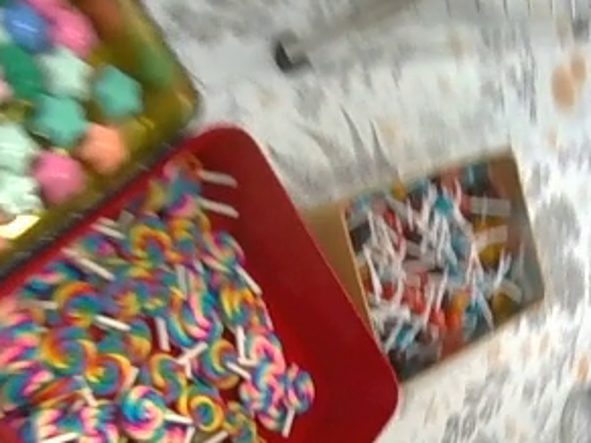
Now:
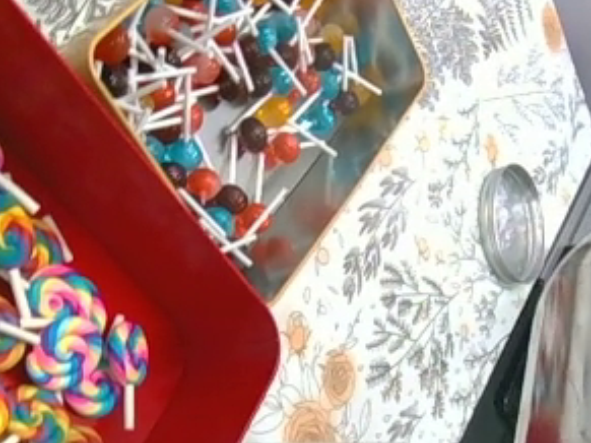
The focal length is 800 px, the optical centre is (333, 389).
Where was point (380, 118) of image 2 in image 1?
[493, 326]
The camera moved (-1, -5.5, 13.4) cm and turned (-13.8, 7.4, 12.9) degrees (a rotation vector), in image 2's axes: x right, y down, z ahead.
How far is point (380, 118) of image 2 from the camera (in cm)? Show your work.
Match in image 1: (493, 326)
Lens distortion: small
With the camera's turn undone = (493, 326) rotated by (13.8, -7.4, -12.9) degrees = (353, 104)
Disparity in x = 353 - 380 = -27 px
Pixels from centre = 353 - 333 = 20 px
Depth = (focal length * move right - pixels from centre * move ahead) / disparity = (800 * (-1) - 20 * 13.4) / (-27) = (-800 - 268) / (-27) = -1068 / (-27) = 39.6 cm
